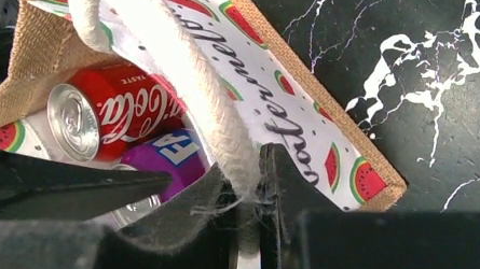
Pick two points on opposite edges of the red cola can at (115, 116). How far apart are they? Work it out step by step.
Real size ~ 5.6 cm
Edge pixels: (91, 69), (131, 147)
Apparent size = sqrt((131 - 91)**2 + (147 - 69)**2) = 88 px
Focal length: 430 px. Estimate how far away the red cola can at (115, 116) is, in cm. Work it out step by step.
Distance = focal length * real size / apparent size = 430 * 5.6 / 88 = 27.4 cm
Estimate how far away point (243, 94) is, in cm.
24.7
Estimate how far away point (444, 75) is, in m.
0.264
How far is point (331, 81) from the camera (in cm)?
30.4
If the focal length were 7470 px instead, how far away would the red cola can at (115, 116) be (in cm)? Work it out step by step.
Distance = focal length * real size / apparent size = 7470 * 5.6 / 88 = 475.4 cm
